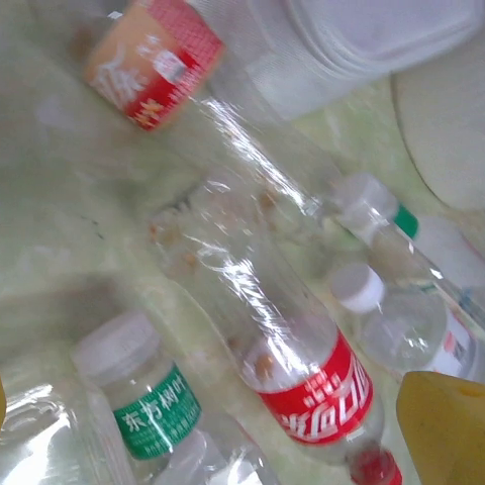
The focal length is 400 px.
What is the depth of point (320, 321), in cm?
21.8
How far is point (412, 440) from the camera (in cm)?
8.8
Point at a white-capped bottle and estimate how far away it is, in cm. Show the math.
Pixel: (409, 330)
Endpoints: (396, 376), (445, 304)
Span in the image = sqrt((445 - 396)^2 + (376 - 304)^2) = 87 px
True span: about 6.3 cm
Depth = focal length * true span / span in the image = 400 * 6.3 / 87 = 29.0 cm
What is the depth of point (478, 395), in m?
0.074
